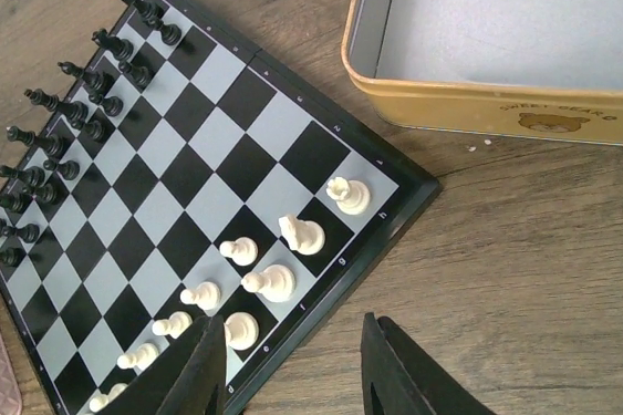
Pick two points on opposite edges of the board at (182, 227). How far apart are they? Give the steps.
Real span ≈ 27.7 cm
Edges: (51, 404), (295, 76)
Span in pixels = √((295 - 51)² + (404 - 76)²) = 409 px
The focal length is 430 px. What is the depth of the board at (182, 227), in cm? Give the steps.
Distance from the camera = focal length × real span / span in pixels = 430 × 27.7 / 409 = 29.1 cm
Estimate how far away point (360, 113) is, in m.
0.254
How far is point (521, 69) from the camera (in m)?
0.215
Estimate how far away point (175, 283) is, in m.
0.267
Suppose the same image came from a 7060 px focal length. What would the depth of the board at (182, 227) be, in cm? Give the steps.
Distance from the camera = focal length × real span / span in pixels = 7060 × 27.7 / 409 = 478.1 cm
